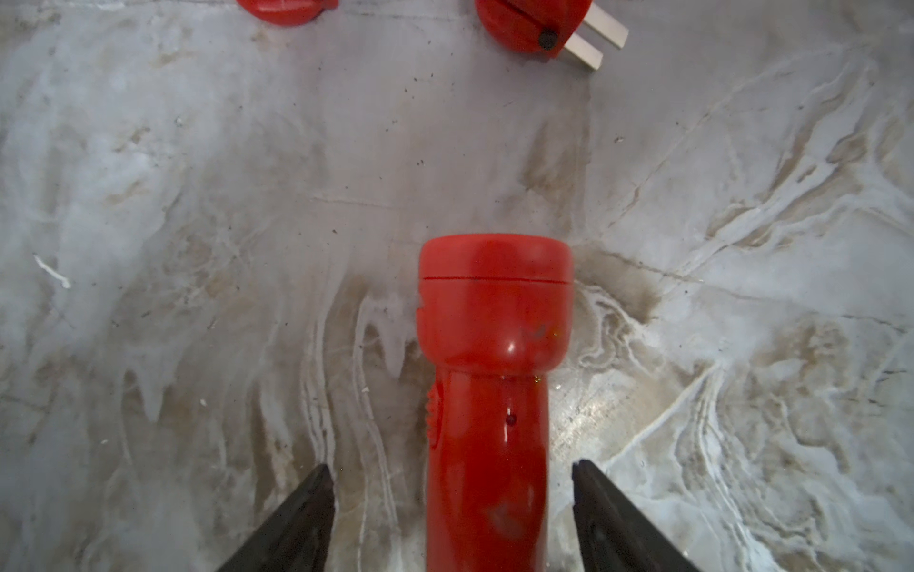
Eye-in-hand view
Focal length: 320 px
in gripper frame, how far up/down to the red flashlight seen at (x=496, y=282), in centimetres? up 5.6
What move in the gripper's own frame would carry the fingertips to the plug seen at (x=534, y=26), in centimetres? right 2.8; up 11.6; forward 7.4
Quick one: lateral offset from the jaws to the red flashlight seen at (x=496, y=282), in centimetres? right 1.1
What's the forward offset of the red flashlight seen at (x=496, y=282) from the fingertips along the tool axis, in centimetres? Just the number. 0.8
